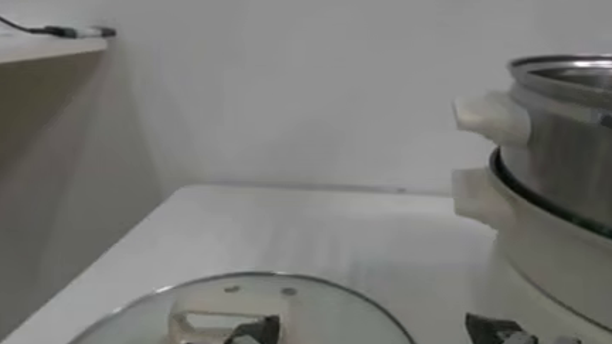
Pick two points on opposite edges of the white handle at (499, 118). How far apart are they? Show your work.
Physical size ≈ 4.4 cm
Edge pixels: (456, 118), (529, 118)
Apparent size = 529 - 456 = 73 px
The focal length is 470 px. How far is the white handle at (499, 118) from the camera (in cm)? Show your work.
Depth = focal length × physical size / apparent size = 470 × 4.4 / 73 = 28.3 cm
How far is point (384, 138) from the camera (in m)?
0.67
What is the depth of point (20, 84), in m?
0.68
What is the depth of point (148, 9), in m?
0.62
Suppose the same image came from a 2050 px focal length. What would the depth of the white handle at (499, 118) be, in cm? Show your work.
Depth = focal length × physical size / apparent size = 2050 × 4.4 / 73 = 123.6 cm
